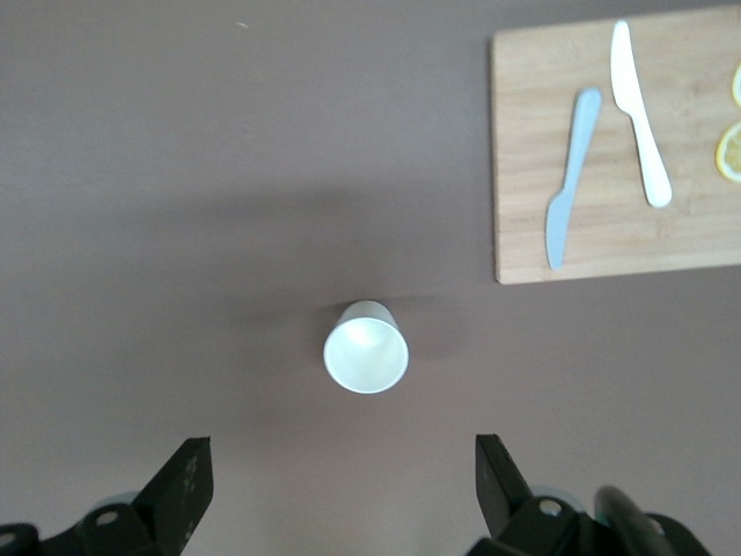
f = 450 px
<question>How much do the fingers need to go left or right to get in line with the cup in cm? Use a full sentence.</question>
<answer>Taken left-right from the claw, the cup is located 0.7 centimetres right.</answer>
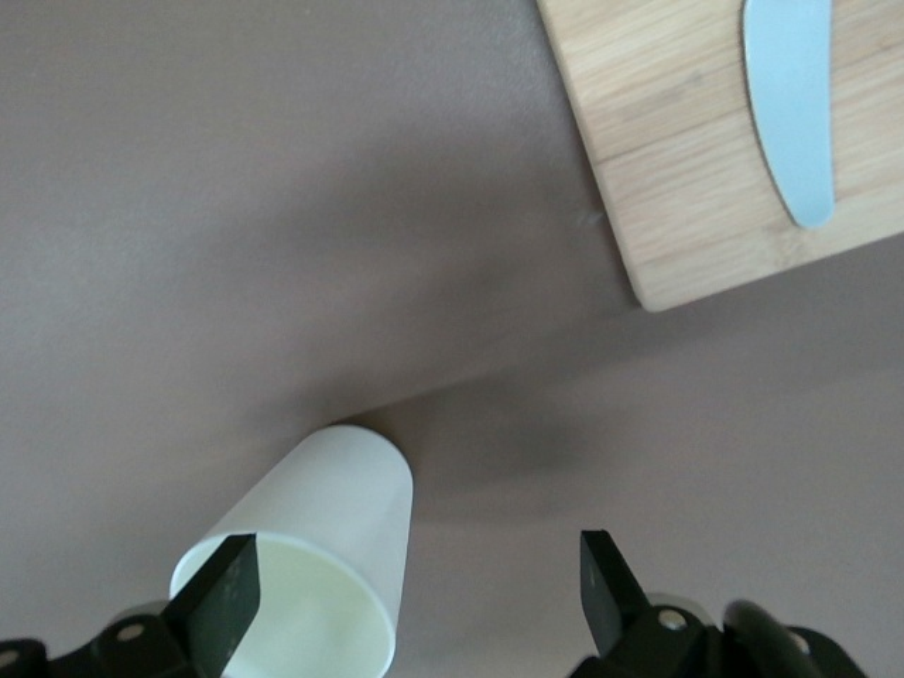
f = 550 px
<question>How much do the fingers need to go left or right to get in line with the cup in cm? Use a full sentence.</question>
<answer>Taken left-right from the claw, the cup is located 3.2 centimetres left.</answer>
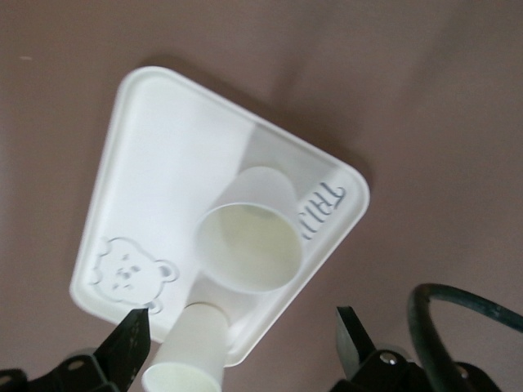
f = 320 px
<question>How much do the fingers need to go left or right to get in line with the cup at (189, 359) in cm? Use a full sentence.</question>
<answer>Taken left-right from the claw, the cup at (189, 359) is located 5.6 centimetres left.</answer>
